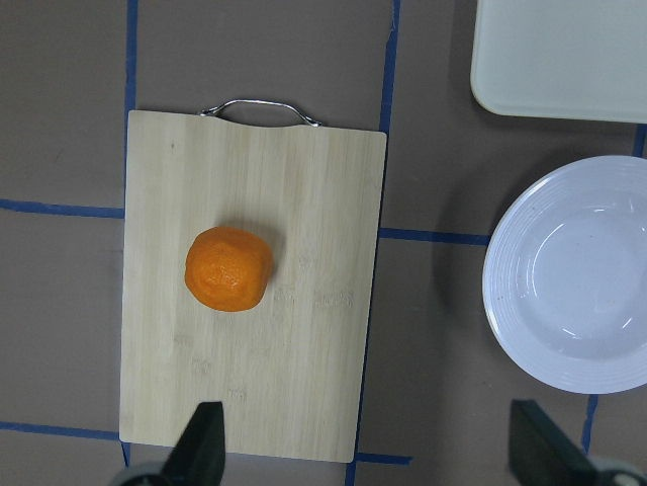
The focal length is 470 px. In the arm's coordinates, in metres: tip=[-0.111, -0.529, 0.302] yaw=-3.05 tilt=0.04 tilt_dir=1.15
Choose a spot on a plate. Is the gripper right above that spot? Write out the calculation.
Plate: pixel (564, 270)
Where the gripper would land: (345, 260)
Error right in the picture ≈ 0.213 m
Error up in the picture ≈ -0.013 m
Picture right, in the arm's axes = (cos(yaw), sin(yaw)) = (cos(-3.05), sin(-3.05)) = (-0.996, -0.091)
Picture up, in the arm's axes = (-sin(yaw), cos(yaw)) = (0.091, -0.996)
Move = error right × picture right + error up × picture up = 0.213 × (-0.996, -0.091) + (-0.013) × (0.091, -0.996) = (-0.213, -0.006) m
Target = tip + move = (-0.111, -0.529) + (-0.213, -0.006) = (-0.324, -0.535) m
Distance to move = √((-0.213)² + (-0.006)²) = 0.213 m
Lined up (within 0.02 m)? 0.213 ≥ 0.02, so no
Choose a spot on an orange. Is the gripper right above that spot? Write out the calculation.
Orange: pixel (229, 262)
Where the gripper would land: (345, 260)
Error right in the picture ≈ -0.097 m
Error up in the picture ≈ 0.010 m
Picture right, in the arm's axes = (cos(yaw), sin(yaw)) = (cos(-3.05), sin(-3.05)) = (-0.996, -0.091)
Picture up, in the arm's axes = (-sin(yaw), cos(yaw)) = (0.091, -0.996)
Move = error right × picture right + error up × picture up = -0.097 × (-0.996, -0.091) + 0.010 × (0.091, -0.996) = (0.098, -0.001) m
Target = tip + move = (-0.111, -0.529) + (0.098, -0.001) = (-0.013, -0.530) m
Distance to move = √(0.098² + (-0.001)²) = 0.098 m
Lined up (within 0.02 m)? 0.098 ≥ 0.02, so no
